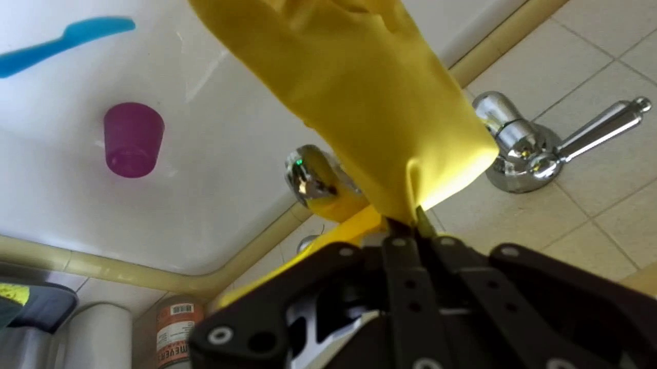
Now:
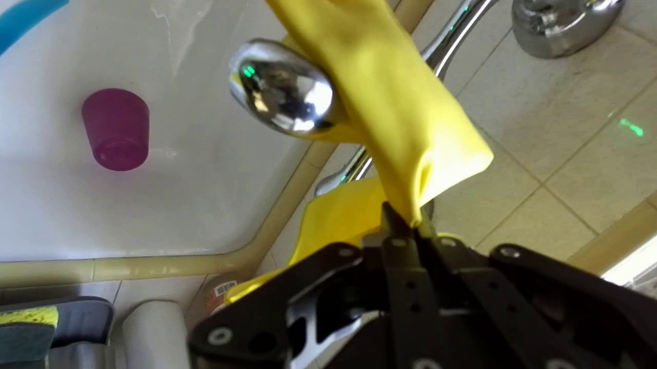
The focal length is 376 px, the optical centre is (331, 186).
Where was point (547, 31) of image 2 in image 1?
[506, 171]
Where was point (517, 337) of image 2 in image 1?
on the gripper
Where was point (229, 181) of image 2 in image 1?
[214, 210]
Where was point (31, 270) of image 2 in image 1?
[11, 246]
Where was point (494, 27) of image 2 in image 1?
hidden
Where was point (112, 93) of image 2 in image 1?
[137, 107]
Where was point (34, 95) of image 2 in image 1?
[70, 91]
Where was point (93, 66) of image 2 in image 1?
[131, 82]
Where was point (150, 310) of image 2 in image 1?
[103, 312]
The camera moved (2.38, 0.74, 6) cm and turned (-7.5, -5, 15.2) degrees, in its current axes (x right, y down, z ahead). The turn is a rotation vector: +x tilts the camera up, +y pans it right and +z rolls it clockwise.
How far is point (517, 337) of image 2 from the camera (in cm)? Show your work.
Match in image 1: it moves with the camera, so can't triangulate
Depth: about 7.6 cm
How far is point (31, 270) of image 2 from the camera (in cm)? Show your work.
Match in image 1: (11, 246)
Lens distortion: small
Corrected for the turn = (11, 246) rotated by (7.5, 5, -15.2) degrees = (88, 265)
Shift in x = 88 - 31 = 57 px
Pixels from centre = 88 - 331 = -243 px
Depth = (focal length * move right - pixels from centre * move ahead) / shift = (376 * 2.38 - (-243) * 6) / 57 = (894.88 - (-1458)) / 57 = 2352.88 / 57 = 41.3 cm
